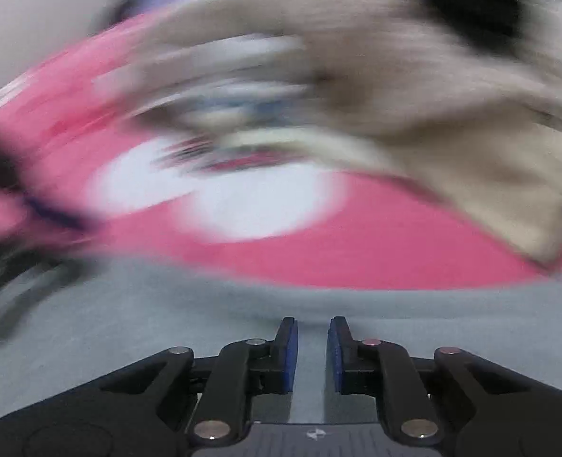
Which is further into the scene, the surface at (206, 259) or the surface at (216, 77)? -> The surface at (216, 77)
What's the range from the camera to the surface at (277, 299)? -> About 16.7 cm
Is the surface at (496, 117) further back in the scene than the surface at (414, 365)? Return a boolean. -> True
